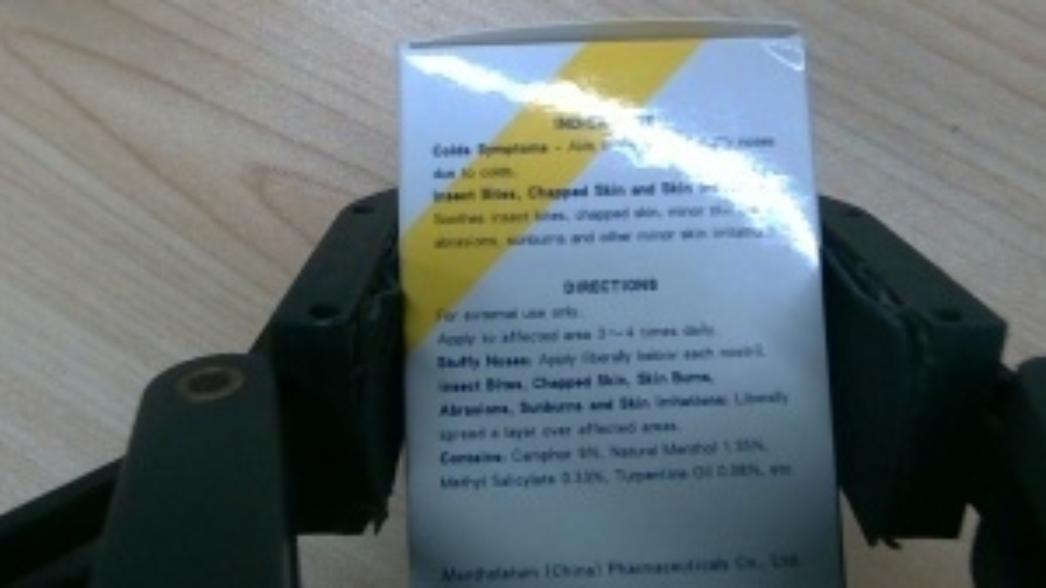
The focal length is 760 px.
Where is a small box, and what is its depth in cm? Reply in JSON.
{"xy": [620, 467], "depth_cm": 7.9}
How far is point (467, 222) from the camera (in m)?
0.08
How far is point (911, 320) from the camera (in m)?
0.07
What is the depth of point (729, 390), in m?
0.08
